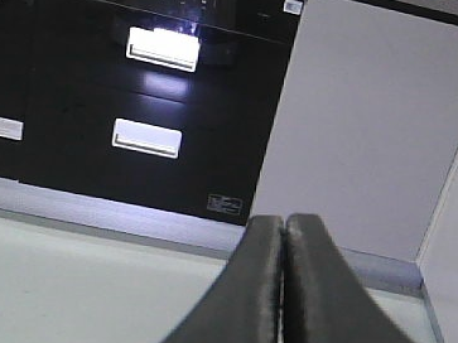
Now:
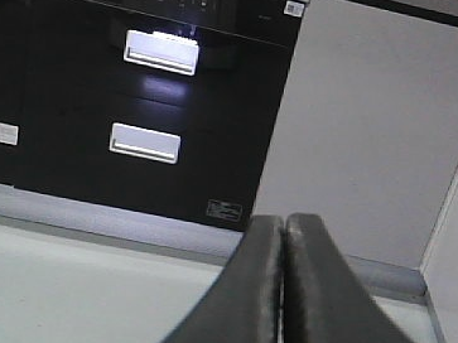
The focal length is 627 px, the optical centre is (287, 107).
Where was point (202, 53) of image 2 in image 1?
[202, 50]
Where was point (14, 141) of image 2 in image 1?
[18, 137]
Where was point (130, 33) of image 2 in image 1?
[132, 30]
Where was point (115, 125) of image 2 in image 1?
[118, 121]
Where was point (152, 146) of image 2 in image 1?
[153, 142]
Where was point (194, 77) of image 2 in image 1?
[195, 73]
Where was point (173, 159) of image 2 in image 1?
[174, 154]
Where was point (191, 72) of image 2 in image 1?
[191, 68]
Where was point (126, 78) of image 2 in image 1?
[128, 75]
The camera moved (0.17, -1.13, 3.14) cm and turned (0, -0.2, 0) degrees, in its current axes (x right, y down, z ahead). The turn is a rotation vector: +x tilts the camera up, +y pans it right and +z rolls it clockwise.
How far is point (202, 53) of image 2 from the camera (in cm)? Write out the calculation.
In image 1: (202, 50)
Lens distortion: small
With the camera's turn undone = (202, 50) rotated by (0, 0.2, 0) degrees = (204, 50)
Parallax in y = 50 − 53 = -3 px, too small to triangulate
Depth ≈ 146.8 cm
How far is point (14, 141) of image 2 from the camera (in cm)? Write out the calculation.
In image 1: (18, 137)
Lens distortion: small
With the camera's turn undone = (18, 137) rotated by (0, 0.2, 0) degrees = (21, 137)
Parallax in x = 21 − 14 = 7 px, too small to triangulate
Depth ≈ 155.2 cm
